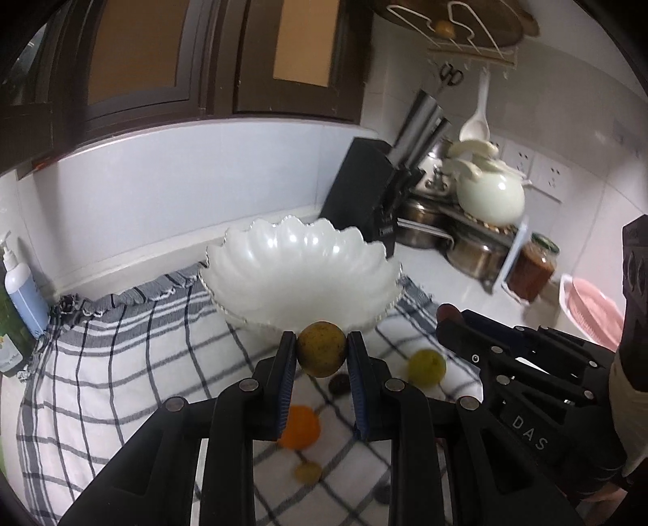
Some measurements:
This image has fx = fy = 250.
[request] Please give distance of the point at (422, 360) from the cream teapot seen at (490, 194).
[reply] about 0.339 m
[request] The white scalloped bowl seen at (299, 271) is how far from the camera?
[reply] about 0.422 m
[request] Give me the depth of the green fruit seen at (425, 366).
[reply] about 0.247 m
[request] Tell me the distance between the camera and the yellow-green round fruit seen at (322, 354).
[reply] about 0.109 m
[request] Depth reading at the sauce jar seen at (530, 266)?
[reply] about 0.395 m
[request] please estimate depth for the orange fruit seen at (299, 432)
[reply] about 0.185 m
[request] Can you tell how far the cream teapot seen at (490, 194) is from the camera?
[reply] about 0.368 m
